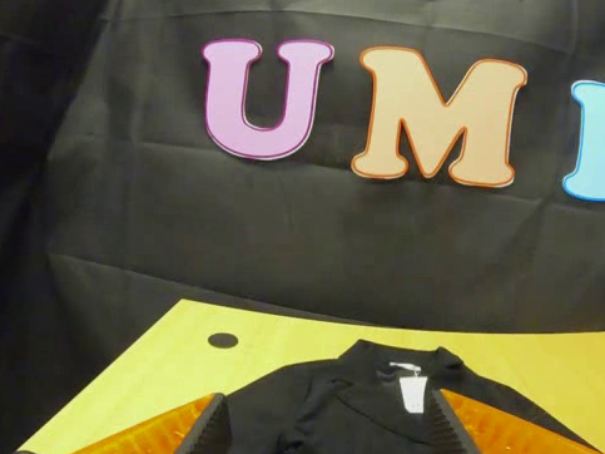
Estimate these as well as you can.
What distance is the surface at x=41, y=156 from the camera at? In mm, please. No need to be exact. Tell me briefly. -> 792 mm or so.
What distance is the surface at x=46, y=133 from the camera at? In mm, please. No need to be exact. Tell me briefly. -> 785 mm or so.
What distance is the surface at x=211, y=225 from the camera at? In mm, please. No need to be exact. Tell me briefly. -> 852 mm or so.
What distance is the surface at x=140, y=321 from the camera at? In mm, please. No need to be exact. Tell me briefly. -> 909 mm or so.
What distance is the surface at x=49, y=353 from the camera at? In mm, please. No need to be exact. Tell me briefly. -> 834 mm or so.
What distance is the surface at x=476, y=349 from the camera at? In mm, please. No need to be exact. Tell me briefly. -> 638 mm or so.
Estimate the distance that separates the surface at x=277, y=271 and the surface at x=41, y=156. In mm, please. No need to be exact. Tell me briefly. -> My estimate is 651 mm.
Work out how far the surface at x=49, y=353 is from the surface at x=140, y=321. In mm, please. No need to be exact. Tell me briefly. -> Estimated: 293 mm.
